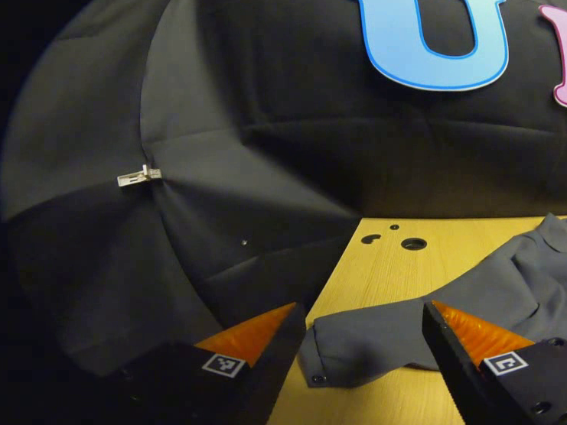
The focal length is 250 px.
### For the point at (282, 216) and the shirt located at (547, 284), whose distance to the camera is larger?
The point at (282, 216) is the farther one.

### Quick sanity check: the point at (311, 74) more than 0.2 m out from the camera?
Yes

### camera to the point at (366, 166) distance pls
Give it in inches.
Somewhere near 19.4 in.

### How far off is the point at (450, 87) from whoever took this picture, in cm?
About 30.3 cm from the camera.

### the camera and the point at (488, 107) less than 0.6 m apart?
Yes

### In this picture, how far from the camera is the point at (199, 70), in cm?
About 46.9 cm.

